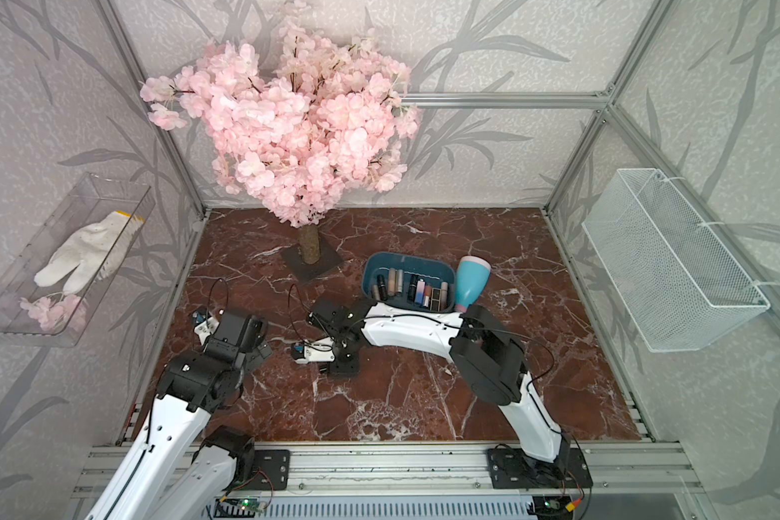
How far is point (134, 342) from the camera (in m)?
0.93
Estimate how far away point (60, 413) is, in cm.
70.7
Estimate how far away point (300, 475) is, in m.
0.75
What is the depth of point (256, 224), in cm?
119.4
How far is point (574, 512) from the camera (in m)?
0.71
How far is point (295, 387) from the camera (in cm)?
86.2
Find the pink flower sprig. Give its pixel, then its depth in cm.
(61, 313), 60.9 cm
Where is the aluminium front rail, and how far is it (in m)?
(320, 471), 0.762 m
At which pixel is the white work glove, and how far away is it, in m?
(92, 252), 0.686 m
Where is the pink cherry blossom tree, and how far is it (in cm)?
(331, 118), 67.5 cm
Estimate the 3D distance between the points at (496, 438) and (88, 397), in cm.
86.7
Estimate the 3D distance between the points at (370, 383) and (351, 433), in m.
0.12
